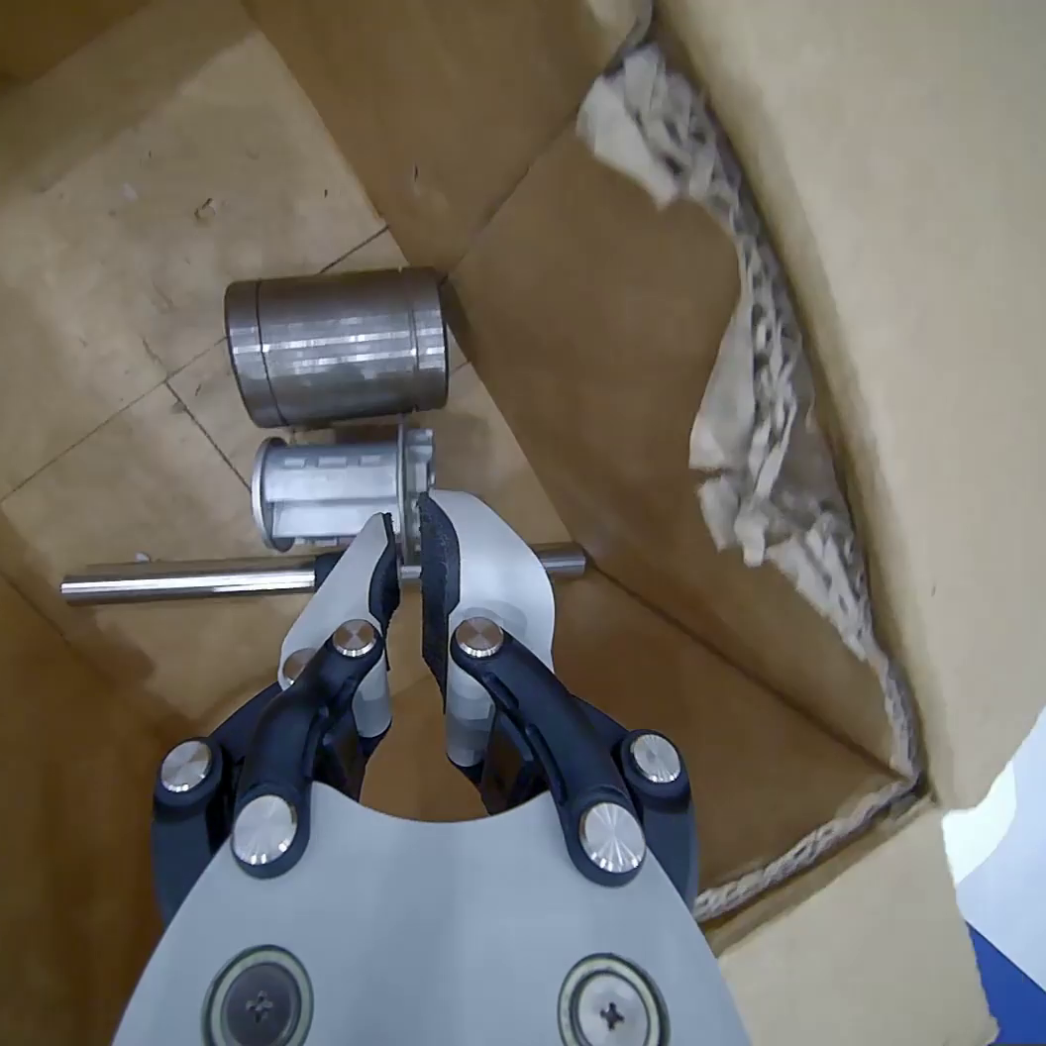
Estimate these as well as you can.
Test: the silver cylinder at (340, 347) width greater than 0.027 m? Yes
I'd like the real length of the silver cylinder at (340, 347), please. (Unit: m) Approx. 0.067 m
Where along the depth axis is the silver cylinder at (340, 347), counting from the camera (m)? Approx. 0.152 m
